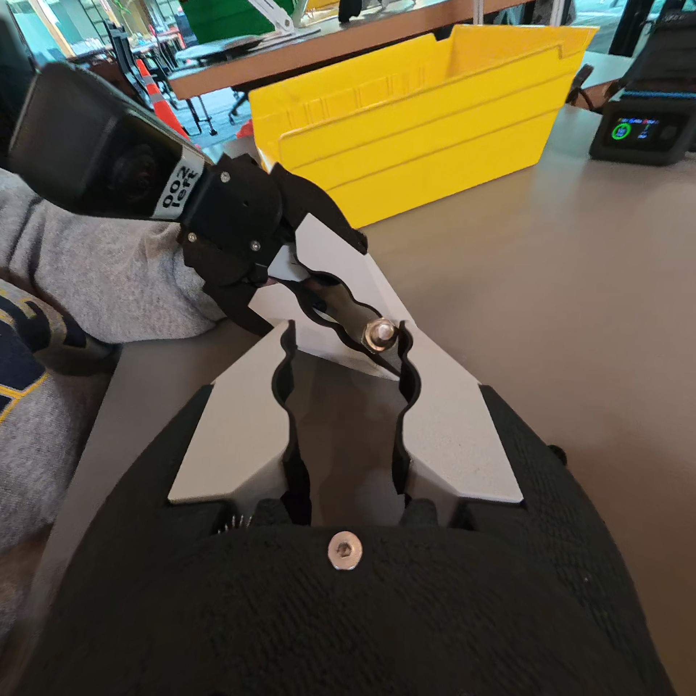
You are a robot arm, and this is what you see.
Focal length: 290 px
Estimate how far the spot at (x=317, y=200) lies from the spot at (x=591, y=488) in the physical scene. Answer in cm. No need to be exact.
20

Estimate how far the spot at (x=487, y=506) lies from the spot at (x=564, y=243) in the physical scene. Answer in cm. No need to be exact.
26

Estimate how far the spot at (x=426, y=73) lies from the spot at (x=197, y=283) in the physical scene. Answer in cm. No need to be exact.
41

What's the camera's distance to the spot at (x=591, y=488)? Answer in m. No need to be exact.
0.14

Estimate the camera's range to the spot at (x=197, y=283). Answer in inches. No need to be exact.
9

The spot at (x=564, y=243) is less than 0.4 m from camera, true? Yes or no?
Yes

